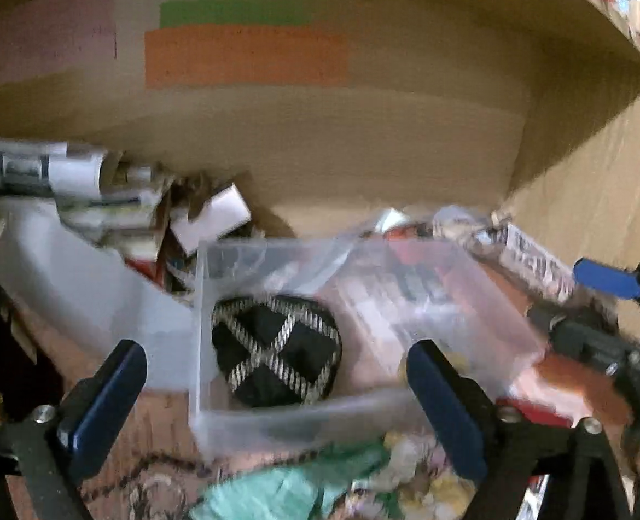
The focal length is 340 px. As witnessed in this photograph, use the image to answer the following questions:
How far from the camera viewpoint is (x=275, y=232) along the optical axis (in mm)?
413

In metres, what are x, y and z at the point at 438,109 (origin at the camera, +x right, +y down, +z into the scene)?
(0.156, -0.188, 0.378)

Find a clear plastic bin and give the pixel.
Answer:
(217,422)

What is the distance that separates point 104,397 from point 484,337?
1.155ft

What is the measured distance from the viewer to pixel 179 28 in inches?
9.48

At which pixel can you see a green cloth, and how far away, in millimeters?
[277, 499], 150 millimeters

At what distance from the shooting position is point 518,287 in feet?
1.312

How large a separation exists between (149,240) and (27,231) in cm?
10.6

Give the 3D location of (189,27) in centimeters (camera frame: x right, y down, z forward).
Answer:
(-11.6, -22.1, 24.4)

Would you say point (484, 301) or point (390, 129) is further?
point (390, 129)

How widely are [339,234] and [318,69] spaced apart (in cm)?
20.4

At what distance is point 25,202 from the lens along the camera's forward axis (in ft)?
0.549

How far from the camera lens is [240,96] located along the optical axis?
304 millimetres

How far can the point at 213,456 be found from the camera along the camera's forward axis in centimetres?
18.7

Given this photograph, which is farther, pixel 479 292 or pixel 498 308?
pixel 479 292

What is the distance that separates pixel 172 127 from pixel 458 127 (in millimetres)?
356

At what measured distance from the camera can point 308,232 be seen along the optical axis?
0.431 metres

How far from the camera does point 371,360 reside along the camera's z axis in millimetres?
289
